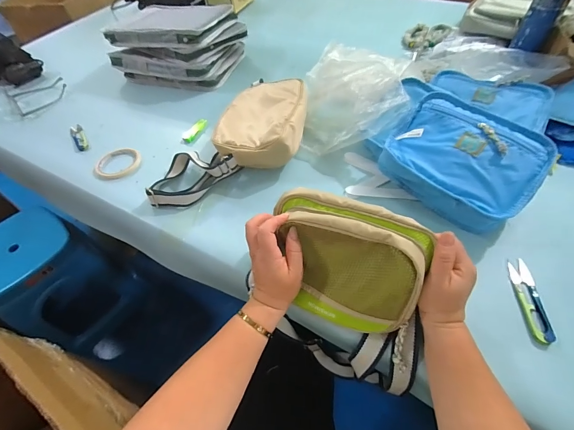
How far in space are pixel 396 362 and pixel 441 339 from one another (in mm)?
66

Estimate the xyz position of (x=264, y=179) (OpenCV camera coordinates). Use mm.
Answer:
(-46, -71, 594)

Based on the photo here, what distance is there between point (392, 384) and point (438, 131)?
1.285 ft

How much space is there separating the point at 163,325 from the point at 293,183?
0.982 meters

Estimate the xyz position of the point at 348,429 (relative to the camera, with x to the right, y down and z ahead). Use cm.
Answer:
(20.6, 72.2, 99.2)

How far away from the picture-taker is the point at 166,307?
1232mm

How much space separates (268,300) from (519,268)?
37.5cm

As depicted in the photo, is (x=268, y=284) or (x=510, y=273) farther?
(x=510, y=273)

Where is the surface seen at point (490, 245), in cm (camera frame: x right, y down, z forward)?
(32.5, 5.0, 47.3)

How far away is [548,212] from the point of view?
0.464 meters

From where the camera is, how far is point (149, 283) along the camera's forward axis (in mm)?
1190

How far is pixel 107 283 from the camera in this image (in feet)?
3.592

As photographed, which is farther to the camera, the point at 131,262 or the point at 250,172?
the point at 131,262

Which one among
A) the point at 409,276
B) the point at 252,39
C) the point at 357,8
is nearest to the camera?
the point at 409,276

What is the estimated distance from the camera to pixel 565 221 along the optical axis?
0.455 metres

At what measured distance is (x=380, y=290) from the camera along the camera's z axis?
352 millimetres

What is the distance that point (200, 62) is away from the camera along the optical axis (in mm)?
755

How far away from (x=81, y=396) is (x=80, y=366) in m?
0.137

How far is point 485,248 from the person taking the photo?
0.473 m

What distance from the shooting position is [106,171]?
2.059 ft

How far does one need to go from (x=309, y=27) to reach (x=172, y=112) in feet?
2.303

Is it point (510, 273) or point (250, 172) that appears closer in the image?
point (510, 273)

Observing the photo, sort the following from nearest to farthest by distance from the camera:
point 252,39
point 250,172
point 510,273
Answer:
point 510,273
point 250,172
point 252,39
